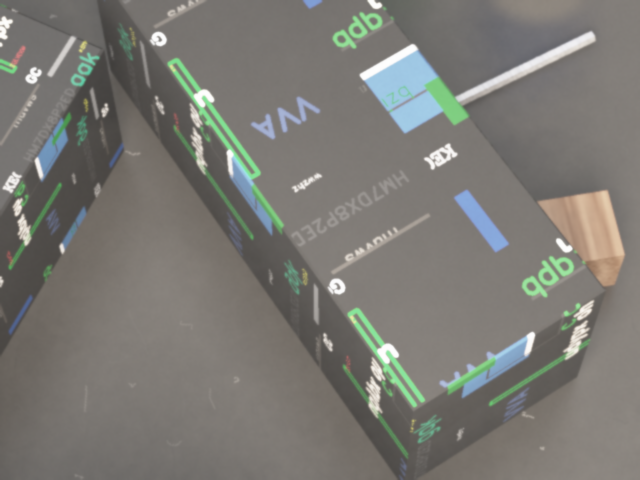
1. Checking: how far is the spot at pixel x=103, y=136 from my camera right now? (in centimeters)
65.6cm
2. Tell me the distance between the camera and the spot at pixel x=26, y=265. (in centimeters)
63.7cm
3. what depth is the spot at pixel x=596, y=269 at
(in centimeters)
64.7cm
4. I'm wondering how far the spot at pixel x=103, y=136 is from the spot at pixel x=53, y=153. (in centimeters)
4.2cm
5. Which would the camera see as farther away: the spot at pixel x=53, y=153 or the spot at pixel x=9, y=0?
the spot at pixel x=9, y=0
